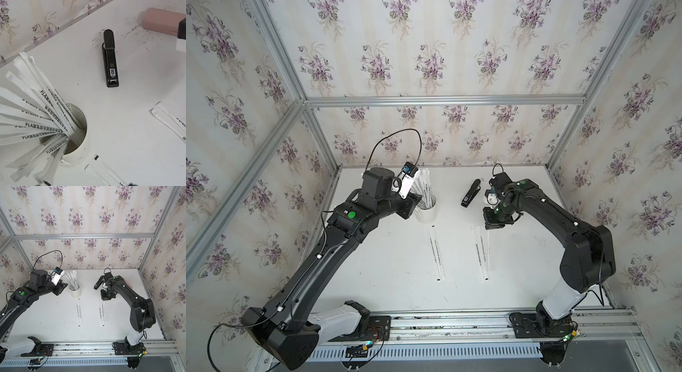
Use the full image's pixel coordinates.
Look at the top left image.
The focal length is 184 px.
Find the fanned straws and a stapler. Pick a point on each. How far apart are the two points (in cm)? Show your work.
Fanned straws: pixel (29, 115), depth ≈ 30.5 cm
Stapler: pixel (110, 61), depth ≈ 48.5 cm
Offset across the image ≈ 19.2 cm
Depth offset = 48.5 − 30.5 = 18.0 cm
Total distance = √(offset across the image² + depth offset²) = √(19.2² + 18.0²) = 26.3 cm
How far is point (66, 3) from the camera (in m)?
0.613
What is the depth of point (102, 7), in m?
0.661
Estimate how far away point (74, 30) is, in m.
0.614
